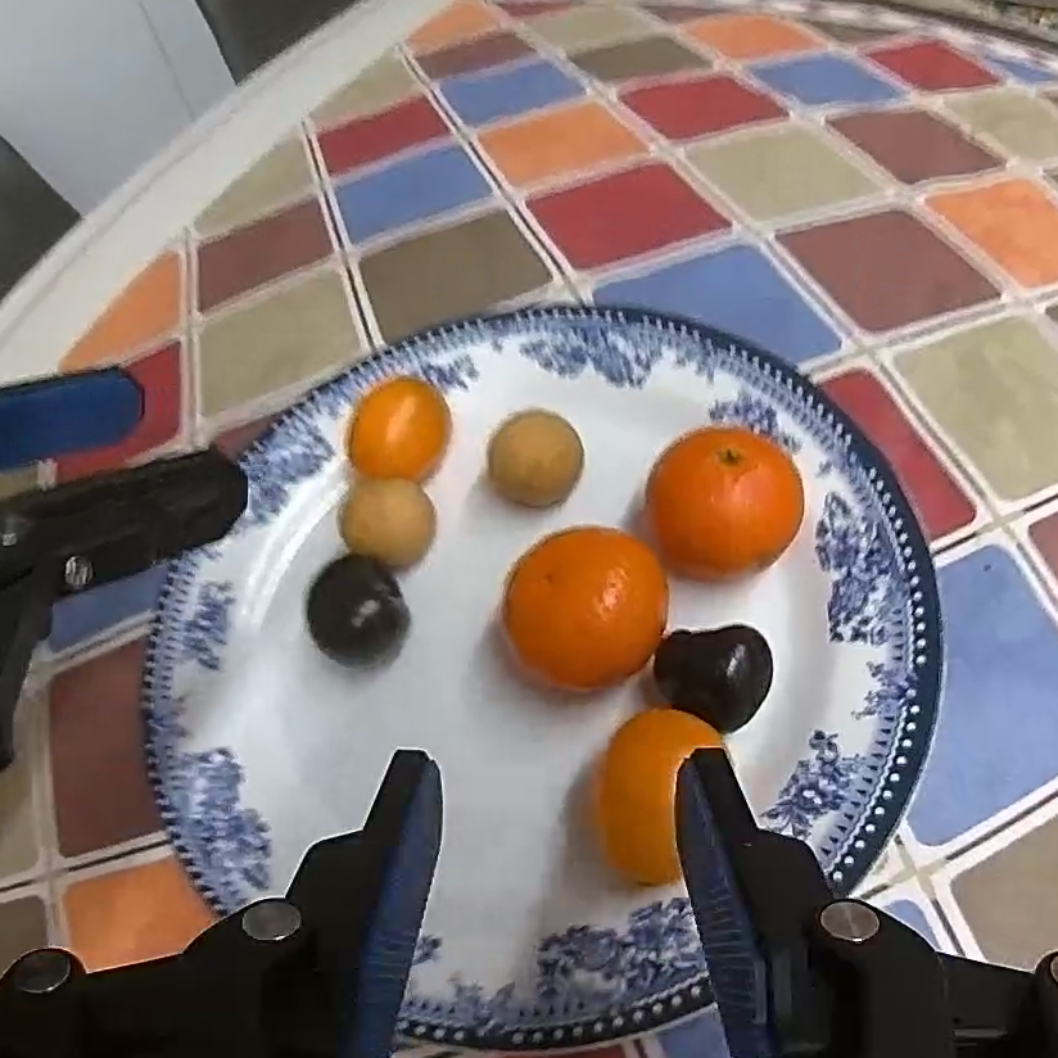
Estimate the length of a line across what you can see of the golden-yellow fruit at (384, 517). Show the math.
Real size ≈ 2.7 cm
Opposite edges: (345, 500), (432, 538)
Size in the image = √((432 - 345)² + (538 - 500)²) = 95 px
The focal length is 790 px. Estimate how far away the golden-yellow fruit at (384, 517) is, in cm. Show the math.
Depth = focal length · real size / size in the image = 790 · 2.7 / 95 = 22.5 cm
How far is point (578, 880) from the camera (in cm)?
17.1
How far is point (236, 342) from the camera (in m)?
0.30
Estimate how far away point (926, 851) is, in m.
0.17
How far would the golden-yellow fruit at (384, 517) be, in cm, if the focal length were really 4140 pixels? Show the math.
Depth = focal length · real size / size in the image = 4140 · 2.7 / 95 = 117.7 cm
